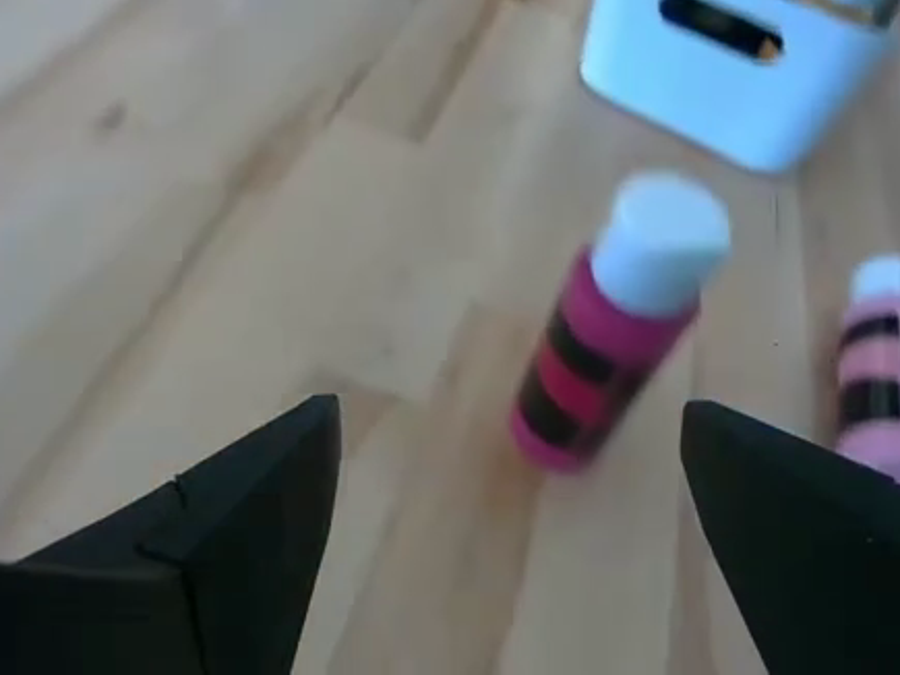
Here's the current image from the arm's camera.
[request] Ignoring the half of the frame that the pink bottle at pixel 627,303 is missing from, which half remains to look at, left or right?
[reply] right
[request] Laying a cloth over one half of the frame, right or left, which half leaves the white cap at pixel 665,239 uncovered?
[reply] left
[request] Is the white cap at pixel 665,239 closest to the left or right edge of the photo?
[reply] right
